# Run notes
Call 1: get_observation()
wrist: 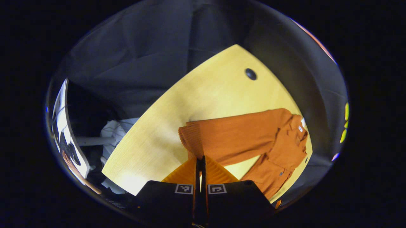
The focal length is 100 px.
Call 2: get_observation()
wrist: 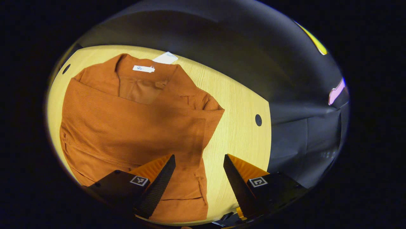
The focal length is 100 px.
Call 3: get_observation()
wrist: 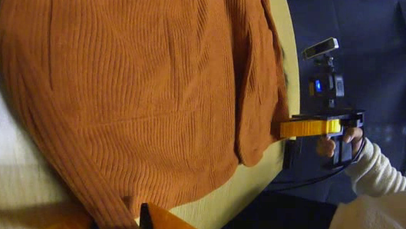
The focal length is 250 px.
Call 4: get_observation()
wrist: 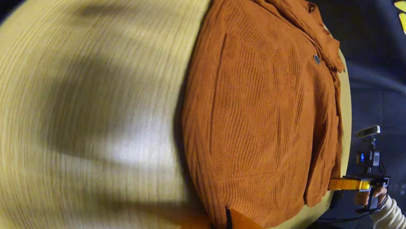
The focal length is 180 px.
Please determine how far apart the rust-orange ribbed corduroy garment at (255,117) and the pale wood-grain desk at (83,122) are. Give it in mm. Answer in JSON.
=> {"result_mm": 138}
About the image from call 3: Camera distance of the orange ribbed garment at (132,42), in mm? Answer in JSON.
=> {"result_mm": 135}
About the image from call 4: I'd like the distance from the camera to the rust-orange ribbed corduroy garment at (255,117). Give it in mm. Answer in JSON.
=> {"result_mm": 153}
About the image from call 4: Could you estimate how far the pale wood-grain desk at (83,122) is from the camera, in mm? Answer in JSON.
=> {"result_mm": 87}
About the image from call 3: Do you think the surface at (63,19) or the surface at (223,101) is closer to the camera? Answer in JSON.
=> {"result": "surface at (63,19)"}
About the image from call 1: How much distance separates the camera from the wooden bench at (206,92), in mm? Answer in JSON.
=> {"result_mm": 247}
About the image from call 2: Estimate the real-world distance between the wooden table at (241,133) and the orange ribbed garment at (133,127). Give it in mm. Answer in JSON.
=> {"result_mm": 298}
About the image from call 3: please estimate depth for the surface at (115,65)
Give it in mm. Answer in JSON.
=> {"result_mm": 124}
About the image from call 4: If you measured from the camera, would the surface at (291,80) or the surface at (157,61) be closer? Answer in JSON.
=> {"result": "surface at (157,61)"}
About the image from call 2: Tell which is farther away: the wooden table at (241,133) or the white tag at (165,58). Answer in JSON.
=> {"result": "wooden table"}
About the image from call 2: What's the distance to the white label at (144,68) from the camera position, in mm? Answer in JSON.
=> {"result_mm": 195}
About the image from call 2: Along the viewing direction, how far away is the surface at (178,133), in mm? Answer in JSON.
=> {"result_mm": 204}
